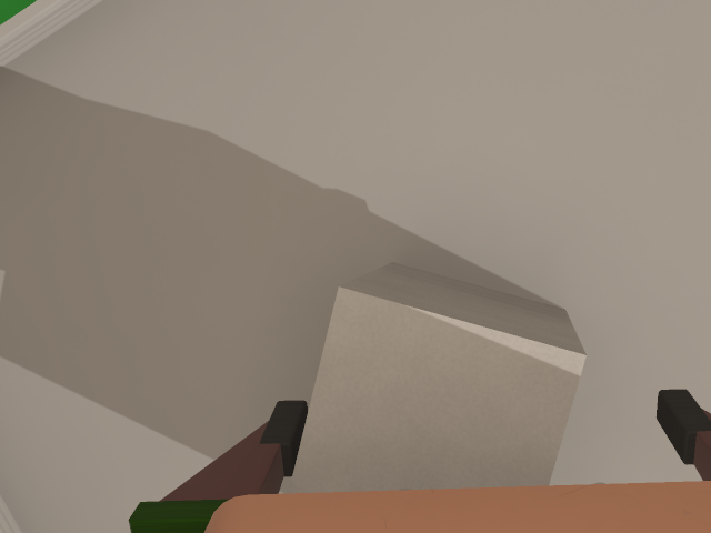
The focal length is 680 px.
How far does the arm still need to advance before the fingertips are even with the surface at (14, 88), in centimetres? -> 5.8 centimetres
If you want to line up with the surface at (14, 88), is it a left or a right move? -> left
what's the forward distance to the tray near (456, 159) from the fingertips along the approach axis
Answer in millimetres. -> 38 millimetres
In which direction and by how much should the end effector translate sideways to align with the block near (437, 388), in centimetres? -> left: 1.2 centimetres
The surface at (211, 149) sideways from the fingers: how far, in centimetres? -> left: 7.6 centimetres
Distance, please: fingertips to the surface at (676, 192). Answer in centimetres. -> 7.8 centimetres
